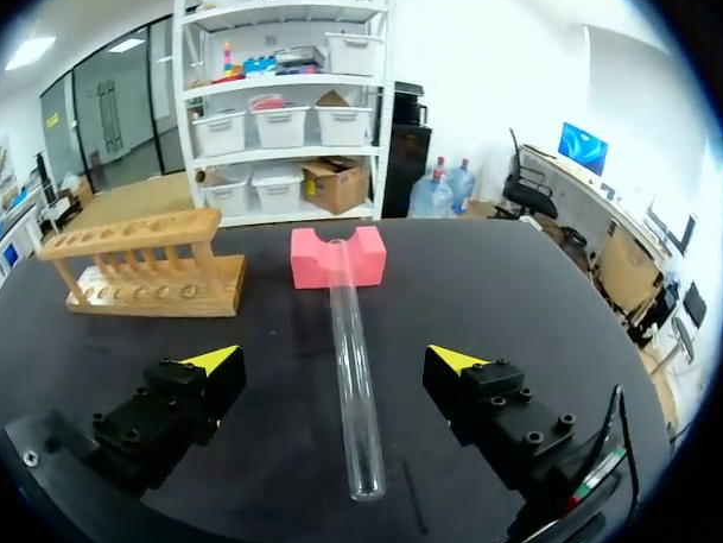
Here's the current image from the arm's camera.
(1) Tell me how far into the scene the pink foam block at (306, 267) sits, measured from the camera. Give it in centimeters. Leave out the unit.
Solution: 20.7
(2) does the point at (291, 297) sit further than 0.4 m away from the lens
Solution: No
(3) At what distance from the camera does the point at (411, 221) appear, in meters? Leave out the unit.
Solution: 0.336
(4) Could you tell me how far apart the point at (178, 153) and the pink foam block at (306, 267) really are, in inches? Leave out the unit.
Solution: 137.7
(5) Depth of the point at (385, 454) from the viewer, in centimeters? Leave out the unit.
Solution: 12.4
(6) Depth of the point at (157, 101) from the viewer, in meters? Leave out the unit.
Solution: 1.770
